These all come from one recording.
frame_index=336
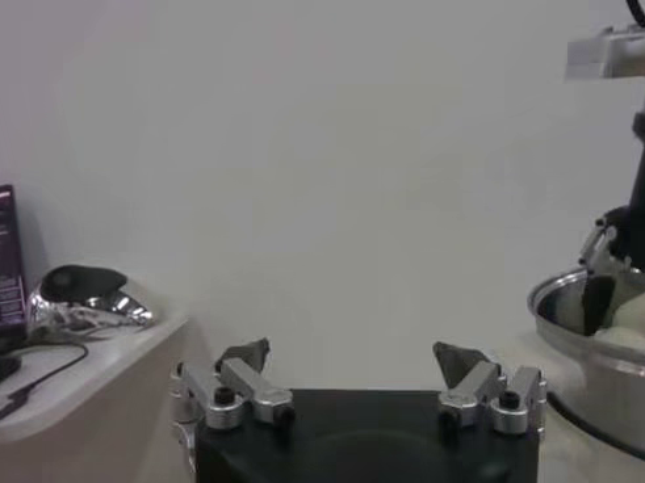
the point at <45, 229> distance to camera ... 29 inches
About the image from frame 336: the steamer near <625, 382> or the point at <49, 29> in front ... The steamer near <625, 382>
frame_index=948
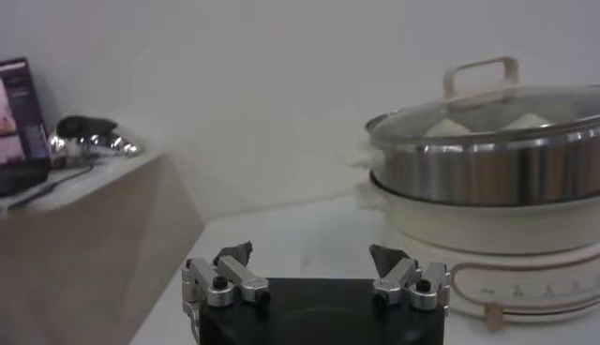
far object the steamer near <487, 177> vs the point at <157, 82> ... The point at <157, 82>
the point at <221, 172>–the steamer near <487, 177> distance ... 24 inches
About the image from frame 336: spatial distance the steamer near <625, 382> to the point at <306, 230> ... 19 inches
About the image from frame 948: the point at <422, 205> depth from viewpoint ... 13 inches
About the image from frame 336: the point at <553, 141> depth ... 25 inches
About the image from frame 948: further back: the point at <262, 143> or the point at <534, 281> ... The point at <262, 143>
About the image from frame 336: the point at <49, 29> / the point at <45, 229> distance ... 13 inches
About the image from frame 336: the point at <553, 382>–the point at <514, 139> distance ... 17 inches
